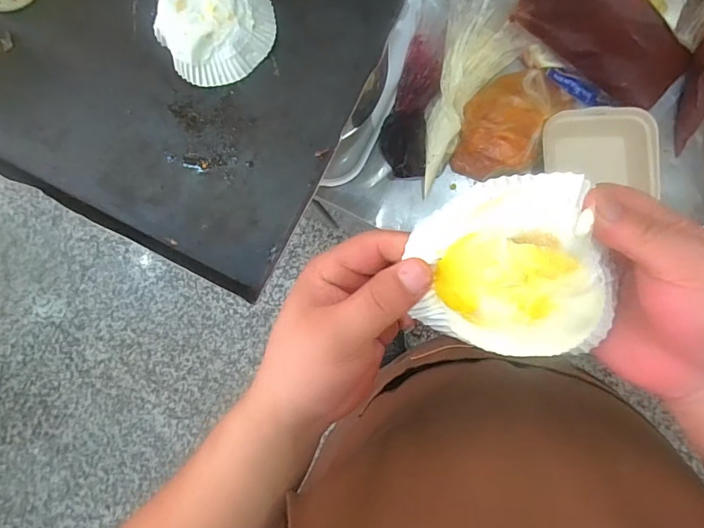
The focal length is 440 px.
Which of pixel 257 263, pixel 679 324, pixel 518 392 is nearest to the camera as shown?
pixel 679 324

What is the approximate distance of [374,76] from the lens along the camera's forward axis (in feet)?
1.706

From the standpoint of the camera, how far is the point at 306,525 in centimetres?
22.5

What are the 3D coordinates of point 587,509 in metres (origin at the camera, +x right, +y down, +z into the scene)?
(0.114, 0.118, 0.215)

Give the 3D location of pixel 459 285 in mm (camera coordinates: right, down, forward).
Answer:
(59, 12, 241)

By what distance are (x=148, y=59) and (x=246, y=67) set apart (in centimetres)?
11.1

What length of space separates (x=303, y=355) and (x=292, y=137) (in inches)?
9.31

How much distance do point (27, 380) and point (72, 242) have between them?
0.502 m

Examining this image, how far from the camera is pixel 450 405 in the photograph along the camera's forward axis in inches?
12.17

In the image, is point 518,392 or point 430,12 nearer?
point 518,392

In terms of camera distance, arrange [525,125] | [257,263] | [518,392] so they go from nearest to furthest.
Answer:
[518,392] < [257,263] < [525,125]

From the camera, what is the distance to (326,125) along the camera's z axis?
15.92 inches

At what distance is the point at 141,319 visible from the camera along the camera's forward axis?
1.518 meters

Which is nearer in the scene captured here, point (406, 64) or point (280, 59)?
point (280, 59)

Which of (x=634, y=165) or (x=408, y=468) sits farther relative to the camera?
(x=634, y=165)

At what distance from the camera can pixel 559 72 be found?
2.072ft

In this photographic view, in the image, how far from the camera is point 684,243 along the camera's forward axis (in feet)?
0.711

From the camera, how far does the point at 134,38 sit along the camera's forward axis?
0.444m

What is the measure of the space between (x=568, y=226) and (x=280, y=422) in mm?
196

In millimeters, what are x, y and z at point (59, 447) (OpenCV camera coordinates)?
(-988, 620, 1515)

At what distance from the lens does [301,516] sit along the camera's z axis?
0.763 ft

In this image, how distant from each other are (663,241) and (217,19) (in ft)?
1.280

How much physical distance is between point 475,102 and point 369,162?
17.4 centimetres
